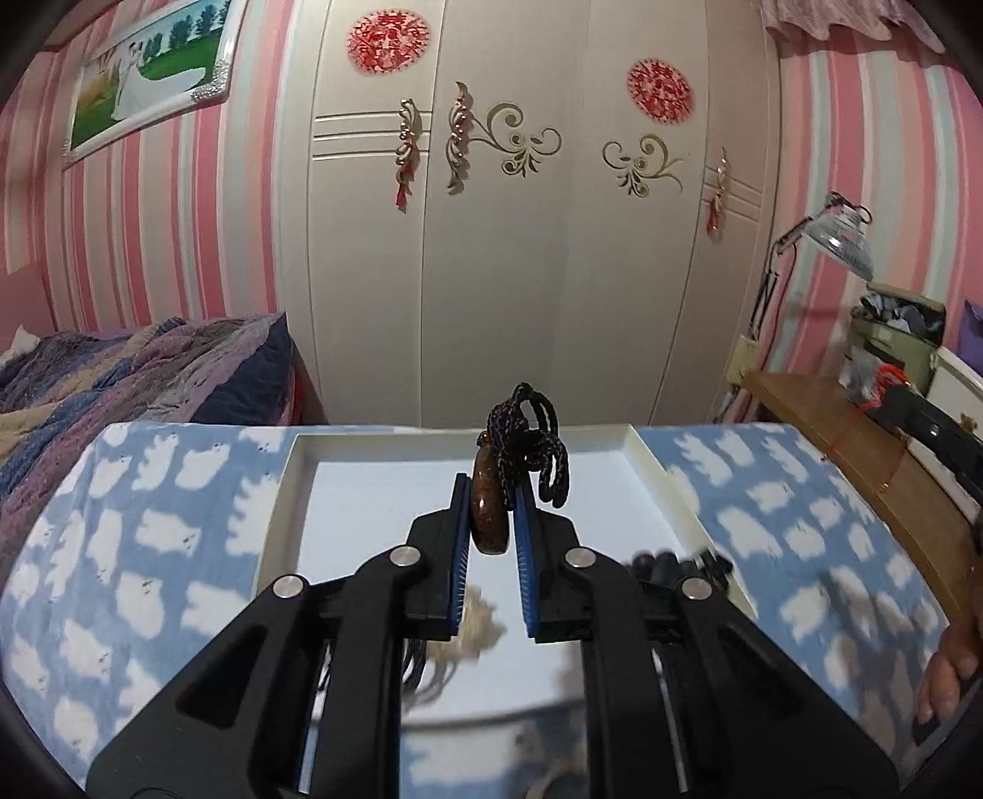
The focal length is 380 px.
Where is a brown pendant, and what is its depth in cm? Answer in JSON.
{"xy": [489, 517], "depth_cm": 10.4}
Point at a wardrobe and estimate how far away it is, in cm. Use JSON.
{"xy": [561, 148], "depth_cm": 84.3}
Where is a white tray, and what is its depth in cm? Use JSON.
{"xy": [349, 500], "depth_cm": 29.5}
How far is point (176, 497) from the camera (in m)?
0.248
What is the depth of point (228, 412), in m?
0.699
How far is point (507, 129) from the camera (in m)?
0.798
